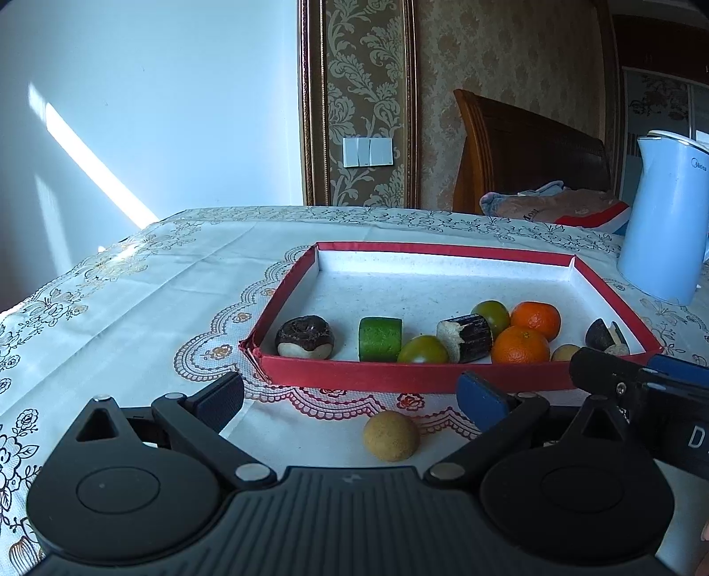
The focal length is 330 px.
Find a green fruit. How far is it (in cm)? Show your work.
Pixel: (424, 348)
Edge pixels: (401, 348), (446, 349)
Apparent size = sqrt((446 - 401)^2 + (349 - 348)^2) = 45 px
Physical size ≈ 3.0 cm
Distance = focal length * physical size / apparent size = 330 * 3.0 / 45 = 22.0 cm
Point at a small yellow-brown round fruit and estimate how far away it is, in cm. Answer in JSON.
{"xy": [390, 434], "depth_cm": 15.9}
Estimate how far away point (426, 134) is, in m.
1.080
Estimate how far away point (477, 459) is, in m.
0.063
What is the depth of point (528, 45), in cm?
115.0
